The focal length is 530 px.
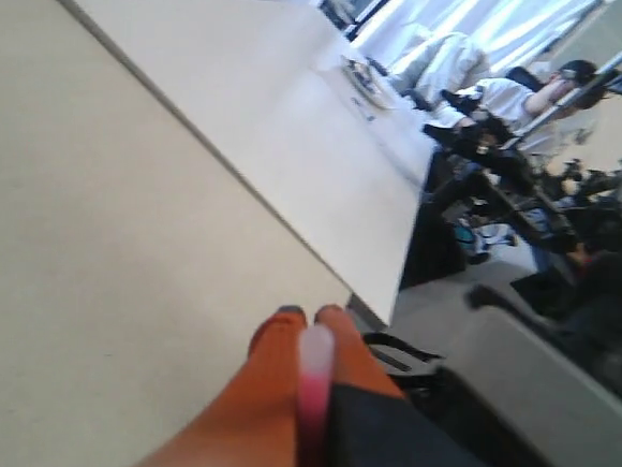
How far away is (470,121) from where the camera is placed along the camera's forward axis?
44.81 inches

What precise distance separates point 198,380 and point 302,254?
276 mm

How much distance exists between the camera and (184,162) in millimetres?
628

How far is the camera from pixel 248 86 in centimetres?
87.5

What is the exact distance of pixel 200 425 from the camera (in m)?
0.073

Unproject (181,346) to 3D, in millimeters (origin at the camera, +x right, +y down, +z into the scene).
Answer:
(-108, 94, 448)

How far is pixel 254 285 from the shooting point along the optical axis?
0.571 metres

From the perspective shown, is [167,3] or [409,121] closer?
[167,3]

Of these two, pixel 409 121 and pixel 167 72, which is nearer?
pixel 167 72

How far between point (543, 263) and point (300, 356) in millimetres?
1244

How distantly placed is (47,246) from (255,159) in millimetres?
356

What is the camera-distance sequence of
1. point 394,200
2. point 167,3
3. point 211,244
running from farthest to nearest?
point 394,200
point 167,3
point 211,244

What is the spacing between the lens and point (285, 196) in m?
0.722

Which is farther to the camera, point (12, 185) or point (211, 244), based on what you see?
point (211, 244)

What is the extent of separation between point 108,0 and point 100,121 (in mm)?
259

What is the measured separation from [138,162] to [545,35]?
210.1cm

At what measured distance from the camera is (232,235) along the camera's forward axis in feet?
1.973

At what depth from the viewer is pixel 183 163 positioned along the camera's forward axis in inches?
24.59

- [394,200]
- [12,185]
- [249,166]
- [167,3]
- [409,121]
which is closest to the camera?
[12,185]

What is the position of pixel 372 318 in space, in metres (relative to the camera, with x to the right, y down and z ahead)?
(0.081, 0.111, 0.702)

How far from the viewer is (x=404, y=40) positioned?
2063 millimetres

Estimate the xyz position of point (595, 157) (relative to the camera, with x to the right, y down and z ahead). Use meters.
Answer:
(1.374, -0.369, 2.563)

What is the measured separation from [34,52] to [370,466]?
621 millimetres
